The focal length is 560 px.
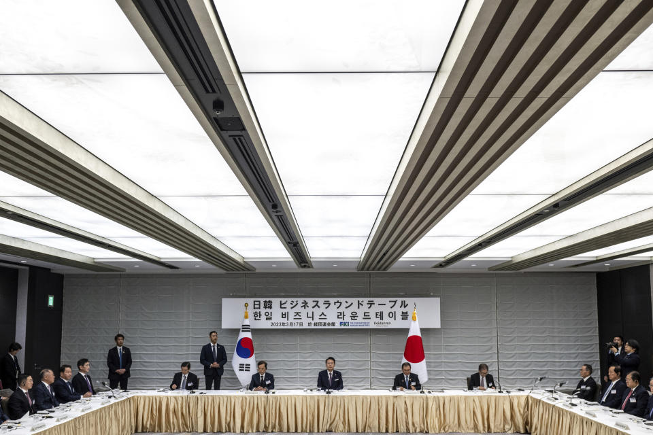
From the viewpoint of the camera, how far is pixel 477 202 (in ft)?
18.1

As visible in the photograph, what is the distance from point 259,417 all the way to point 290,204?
13.6ft

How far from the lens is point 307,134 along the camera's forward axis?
357 cm

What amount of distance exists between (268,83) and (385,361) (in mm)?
9924

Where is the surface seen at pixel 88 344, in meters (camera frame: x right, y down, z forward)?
(-5.11, 2.73, 11.93)

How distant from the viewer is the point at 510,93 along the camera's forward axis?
262cm

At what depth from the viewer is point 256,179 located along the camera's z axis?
4.30 meters

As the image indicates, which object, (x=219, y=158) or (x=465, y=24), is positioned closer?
(x=465, y=24)

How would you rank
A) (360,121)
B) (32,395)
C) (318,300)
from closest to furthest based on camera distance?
(360,121)
(32,395)
(318,300)

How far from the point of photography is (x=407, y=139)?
366 centimetres

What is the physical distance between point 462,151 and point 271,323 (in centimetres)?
874

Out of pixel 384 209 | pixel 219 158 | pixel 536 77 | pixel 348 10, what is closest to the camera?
pixel 348 10

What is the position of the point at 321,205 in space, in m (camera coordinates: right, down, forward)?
(-0.05, -0.12, 5.71)

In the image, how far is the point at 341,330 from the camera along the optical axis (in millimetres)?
11906

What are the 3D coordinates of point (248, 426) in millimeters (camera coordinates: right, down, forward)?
(-1165, 3128, 8305)

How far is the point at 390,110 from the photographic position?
10.3ft

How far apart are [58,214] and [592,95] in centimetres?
544

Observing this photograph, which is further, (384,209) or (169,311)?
(169,311)

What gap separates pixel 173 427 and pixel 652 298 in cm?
828

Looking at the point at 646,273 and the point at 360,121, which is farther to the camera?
the point at 646,273

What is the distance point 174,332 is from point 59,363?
2490mm

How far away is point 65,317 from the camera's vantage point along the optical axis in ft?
39.5

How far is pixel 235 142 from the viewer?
3.40m
